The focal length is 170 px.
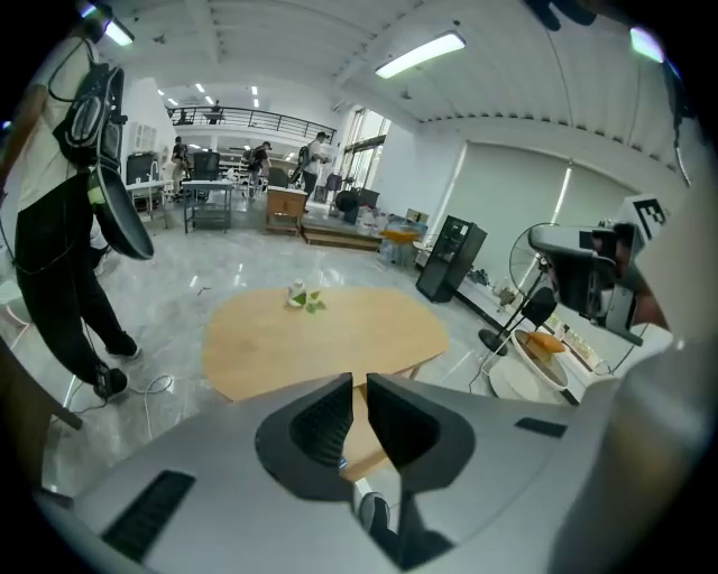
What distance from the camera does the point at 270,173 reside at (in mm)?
2516

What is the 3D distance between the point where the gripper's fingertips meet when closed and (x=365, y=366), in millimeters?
436

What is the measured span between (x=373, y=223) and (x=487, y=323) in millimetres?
2894

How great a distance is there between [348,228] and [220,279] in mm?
2773

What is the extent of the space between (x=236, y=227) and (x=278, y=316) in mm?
2989

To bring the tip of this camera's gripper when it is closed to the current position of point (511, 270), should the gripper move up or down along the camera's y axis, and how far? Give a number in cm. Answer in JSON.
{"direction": "up", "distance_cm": 23.0}

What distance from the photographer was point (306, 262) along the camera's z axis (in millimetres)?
2128

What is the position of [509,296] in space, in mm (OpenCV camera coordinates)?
(2035, 126, 1768)

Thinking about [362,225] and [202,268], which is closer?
[202,268]

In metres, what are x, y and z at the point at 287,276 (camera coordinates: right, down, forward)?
(-0.724, -0.115, 1.737)

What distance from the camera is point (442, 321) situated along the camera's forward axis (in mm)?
1773

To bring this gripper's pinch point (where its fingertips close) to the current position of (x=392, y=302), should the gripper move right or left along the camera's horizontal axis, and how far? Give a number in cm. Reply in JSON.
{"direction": "right", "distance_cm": 18.7}

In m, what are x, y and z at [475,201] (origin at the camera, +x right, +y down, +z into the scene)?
(1.989, -1.430, 2.286)

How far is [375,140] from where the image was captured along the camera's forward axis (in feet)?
14.67

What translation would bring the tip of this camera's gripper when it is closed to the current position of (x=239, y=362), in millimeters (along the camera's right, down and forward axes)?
(-321, 152, 272)

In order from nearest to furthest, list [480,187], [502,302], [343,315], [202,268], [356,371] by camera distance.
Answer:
1. [356,371]
2. [343,315]
3. [202,268]
4. [502,302]
5. [480,187]

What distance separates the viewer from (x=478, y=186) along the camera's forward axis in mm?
2192

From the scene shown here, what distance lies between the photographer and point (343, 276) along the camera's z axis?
207.4cm

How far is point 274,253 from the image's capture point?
6.915 feet

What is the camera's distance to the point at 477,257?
235.4cm

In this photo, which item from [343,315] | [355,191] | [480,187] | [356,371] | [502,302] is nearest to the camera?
[356,371]

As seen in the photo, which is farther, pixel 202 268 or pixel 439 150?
pixel 439 150

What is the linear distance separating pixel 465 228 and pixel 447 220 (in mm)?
287

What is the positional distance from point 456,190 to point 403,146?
1864mm

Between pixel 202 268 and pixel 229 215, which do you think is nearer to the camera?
pixel 202 268

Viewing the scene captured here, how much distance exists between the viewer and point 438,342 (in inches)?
27.10

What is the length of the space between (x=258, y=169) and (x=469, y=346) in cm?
529.4
